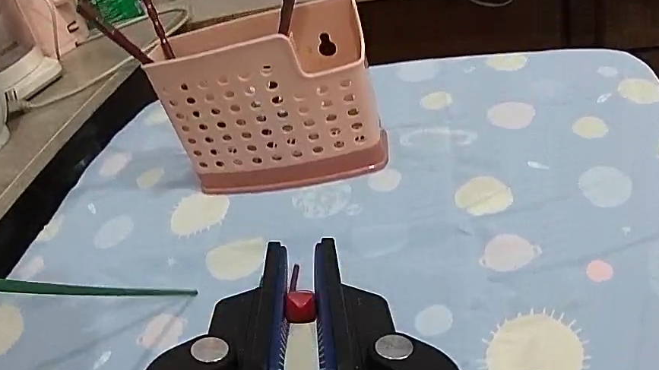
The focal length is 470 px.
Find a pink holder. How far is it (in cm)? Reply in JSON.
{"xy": [263, 109], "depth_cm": 39.2}
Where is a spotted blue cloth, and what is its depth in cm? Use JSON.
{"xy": [546, 219], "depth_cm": 31.4}
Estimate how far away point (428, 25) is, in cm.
81.4
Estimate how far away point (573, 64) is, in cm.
46.6
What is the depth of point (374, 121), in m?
0.403
